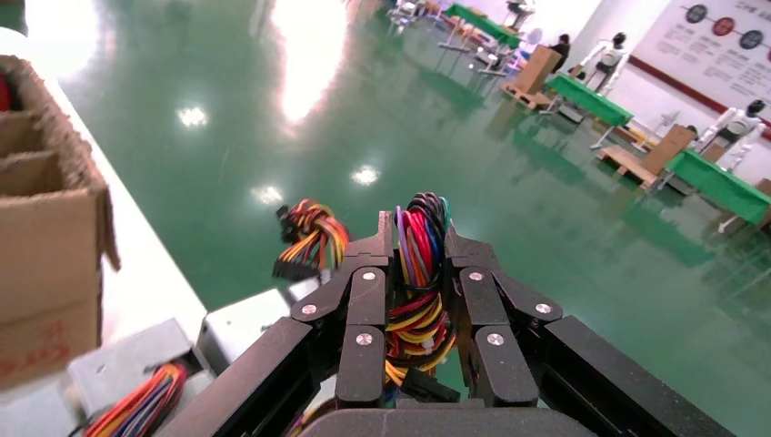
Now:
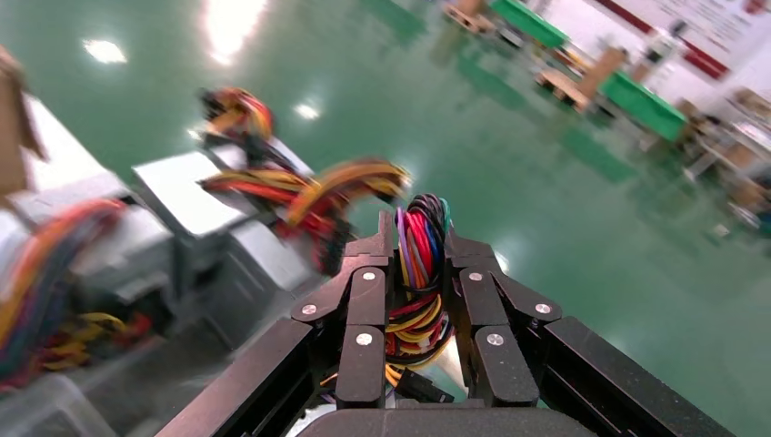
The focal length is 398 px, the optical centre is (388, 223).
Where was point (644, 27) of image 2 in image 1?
[714, 106]
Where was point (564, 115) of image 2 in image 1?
[627, 191]
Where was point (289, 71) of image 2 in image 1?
[351, 143]
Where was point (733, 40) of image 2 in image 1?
out of view
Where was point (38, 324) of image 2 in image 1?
out of view
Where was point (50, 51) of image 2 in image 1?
[144, 123]
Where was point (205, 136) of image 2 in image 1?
[281, 262]
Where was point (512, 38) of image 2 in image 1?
[570, 114]
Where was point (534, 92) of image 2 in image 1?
[594, 167]
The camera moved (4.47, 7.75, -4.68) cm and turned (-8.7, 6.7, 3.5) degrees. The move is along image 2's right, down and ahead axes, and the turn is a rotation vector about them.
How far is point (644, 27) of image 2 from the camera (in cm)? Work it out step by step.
In image 1: (714, 106)
Lens distortion: small
Corrected for the turn = (714, 106) rotated by (8.7, -6.7, -3.5) degrees = (650, 32)
Disparity in x = 650 - 644 = 6 px, too small to triangulate
Estimated depth ≈ 546.3 cm
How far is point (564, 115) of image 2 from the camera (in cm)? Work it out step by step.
In image 1: (627, 191)
Lens distortion: small
Corrected for the turn = (627, 191) rotated by (8.7, -6.7, -3.5) degrees = (569, 120)
Disparity in x = 569 - 564 = 5 px, too small to triangulate
Estimated depth ≈ 488.8 cm
